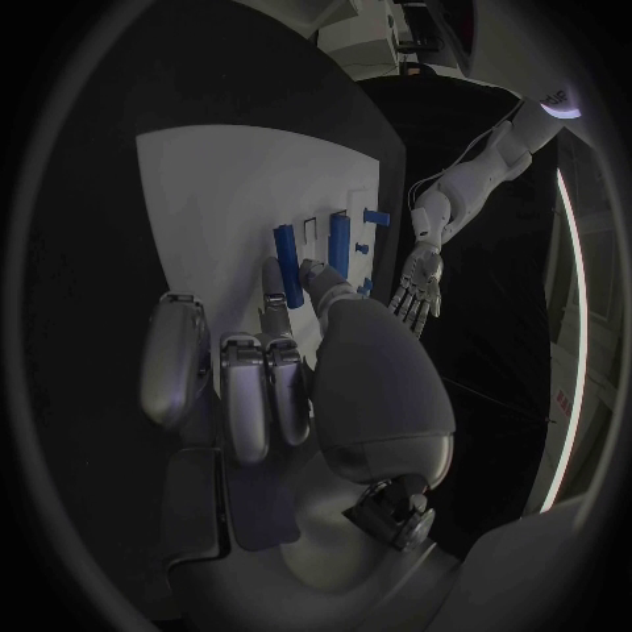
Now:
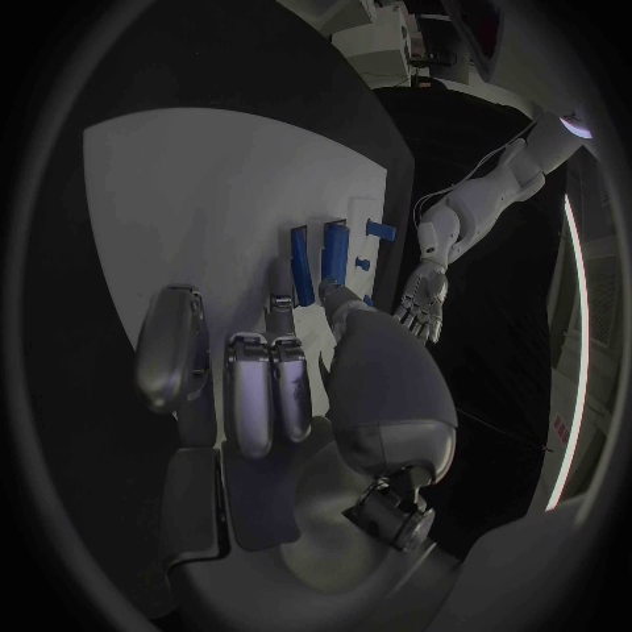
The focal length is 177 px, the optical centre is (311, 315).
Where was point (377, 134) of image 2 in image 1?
[368, 130]
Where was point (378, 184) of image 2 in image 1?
[372, 176]
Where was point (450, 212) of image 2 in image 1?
[441, 196]
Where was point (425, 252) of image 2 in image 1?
[419, 235]
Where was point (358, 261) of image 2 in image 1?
[358, 246]
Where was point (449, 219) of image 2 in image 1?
[440, 203]
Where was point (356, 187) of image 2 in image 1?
[352, 181]
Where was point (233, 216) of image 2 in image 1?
[259, 213]
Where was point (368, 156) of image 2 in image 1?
[361, 151]
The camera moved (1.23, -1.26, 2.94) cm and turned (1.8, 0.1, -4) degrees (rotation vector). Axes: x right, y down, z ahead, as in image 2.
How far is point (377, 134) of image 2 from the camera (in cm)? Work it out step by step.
Same point in image 1: (368, 130)
Lens distortion: too large to triangulate
Depth ~ 22.1 cm
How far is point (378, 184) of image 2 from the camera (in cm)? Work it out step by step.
Same point in image 1: (372, 176)
Lens distortion: too large to triangulate
Depth ~ 26.5 cm
